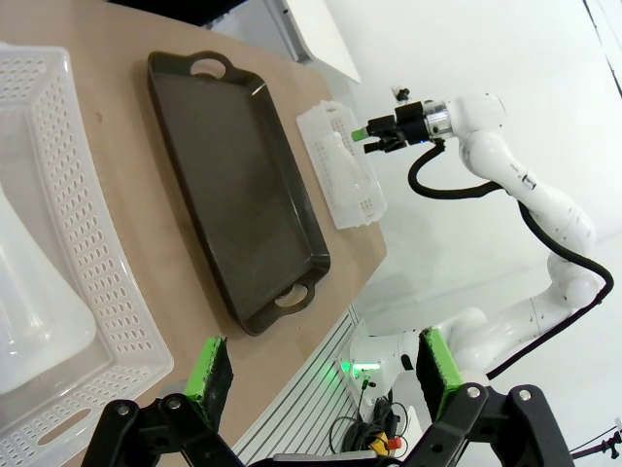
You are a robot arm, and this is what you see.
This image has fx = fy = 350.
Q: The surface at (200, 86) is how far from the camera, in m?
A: 0.485 metres
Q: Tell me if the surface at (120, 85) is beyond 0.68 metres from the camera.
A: no
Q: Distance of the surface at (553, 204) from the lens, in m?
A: 0.599 metres
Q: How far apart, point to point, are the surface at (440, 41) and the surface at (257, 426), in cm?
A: 156.0 centimetres
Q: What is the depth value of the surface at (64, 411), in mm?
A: 200 millimetres
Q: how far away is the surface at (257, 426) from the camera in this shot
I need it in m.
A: 0.621 metres
